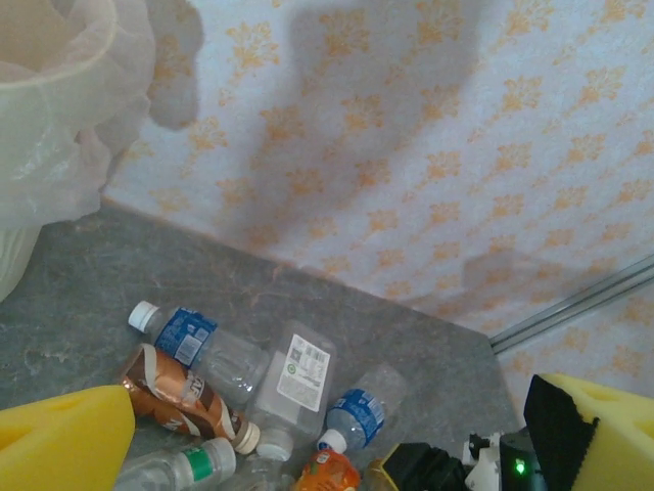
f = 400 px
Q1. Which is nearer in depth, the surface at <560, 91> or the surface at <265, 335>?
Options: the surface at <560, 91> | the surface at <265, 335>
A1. the surface at <560, 91>

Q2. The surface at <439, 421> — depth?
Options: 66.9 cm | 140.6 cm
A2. 66.9 cm

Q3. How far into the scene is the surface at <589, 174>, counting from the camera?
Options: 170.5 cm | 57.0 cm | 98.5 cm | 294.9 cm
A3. 57.0 cm

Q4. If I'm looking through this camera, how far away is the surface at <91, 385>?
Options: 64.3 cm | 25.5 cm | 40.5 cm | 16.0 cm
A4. 40.5 cm

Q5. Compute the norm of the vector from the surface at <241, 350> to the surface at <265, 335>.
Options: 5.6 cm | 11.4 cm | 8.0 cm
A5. 11.4 cm

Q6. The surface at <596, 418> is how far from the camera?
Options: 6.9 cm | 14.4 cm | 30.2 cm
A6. 6.9 cm

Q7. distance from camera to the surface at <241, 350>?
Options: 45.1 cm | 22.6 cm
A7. 45.1 cm

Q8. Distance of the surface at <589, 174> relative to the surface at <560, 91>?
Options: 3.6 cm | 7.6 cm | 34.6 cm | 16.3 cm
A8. 16.3 cm

